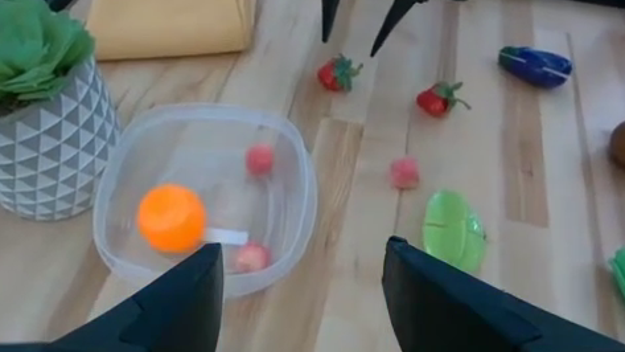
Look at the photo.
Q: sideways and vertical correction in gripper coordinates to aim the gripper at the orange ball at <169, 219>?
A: 8.0 centimeters left and 8.0 centimeters down
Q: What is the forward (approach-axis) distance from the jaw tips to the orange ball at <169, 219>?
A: approximately 20.1 centimeters
